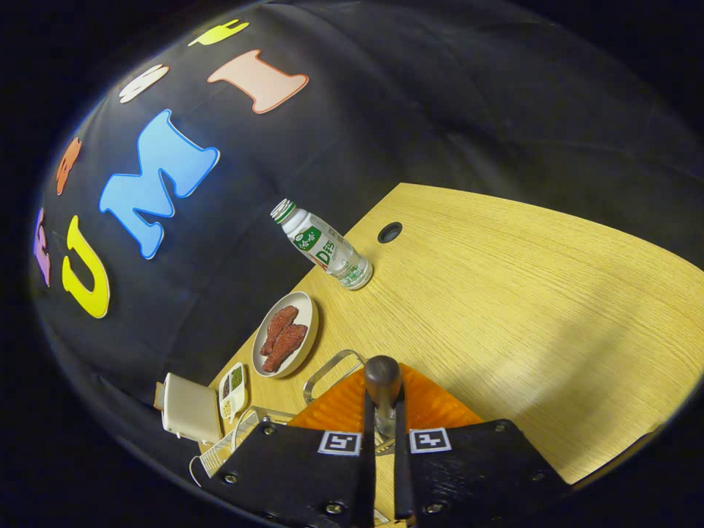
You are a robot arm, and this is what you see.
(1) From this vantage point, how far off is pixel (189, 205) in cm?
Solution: 45.6
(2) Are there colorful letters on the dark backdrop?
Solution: Yes, several.
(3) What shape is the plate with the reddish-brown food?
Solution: The plate is round.
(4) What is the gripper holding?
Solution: A dark, round-ended rod or handle.
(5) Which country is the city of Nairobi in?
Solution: Nairobi is in Kenya.
